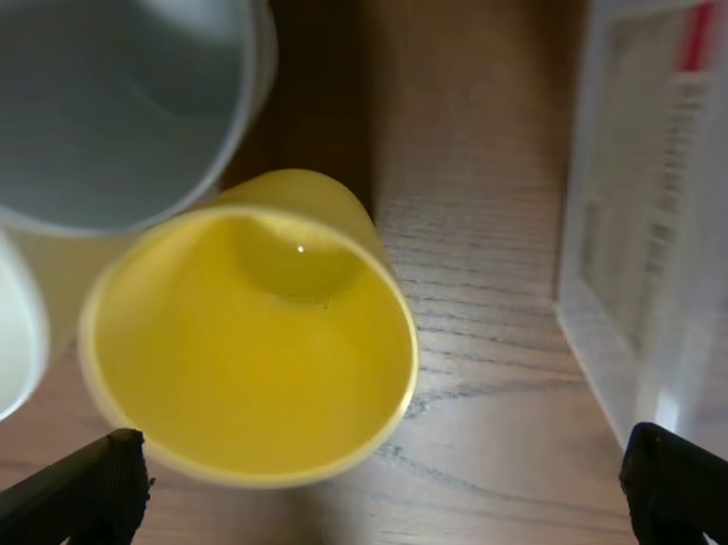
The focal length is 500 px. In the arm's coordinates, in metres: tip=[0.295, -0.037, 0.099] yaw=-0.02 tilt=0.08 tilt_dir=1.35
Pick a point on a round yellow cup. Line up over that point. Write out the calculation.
Round yellow cup: at (250, 349)
Going straight down, the gripper lands at: (369, 269)
Offset right in the image ≈ -0.042 m
Offset up in the image ≈ -0.020 m
Image right, in the arm's axes = (cos(yaw), sin(yaw)) = (cos(-0.02), sin(-0.02)) = (1.000, -0.020)
Image up, in the arm's axes = (-sin(yaw), cos(yaw)) = (0.020, 1.000)
Move = offset right * image right + offset up * image up = -0.042 * (1.000, -0.020) + (-0.020) * (0.020, 1.000) = (-0.042, -0.019) m
New position = tip + move = (0.295, -0.037) + (-0.042, -0.019) = (0.253, -0.056) m
Distance to move = sqrt((-0.042)^2 + (-0.019)^2) = 0.046 m
Already lined up (within 0.02 m)? 0.046 >= 0.02, so no
